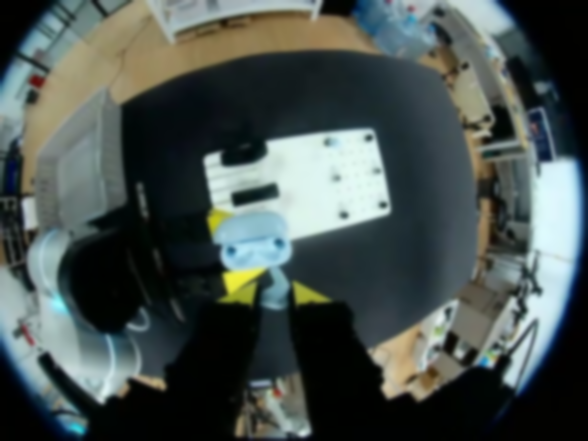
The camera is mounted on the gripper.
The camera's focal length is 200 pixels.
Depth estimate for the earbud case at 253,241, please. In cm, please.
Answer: 11.7 centimeters.
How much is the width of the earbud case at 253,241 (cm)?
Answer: 4.4 centimeters.
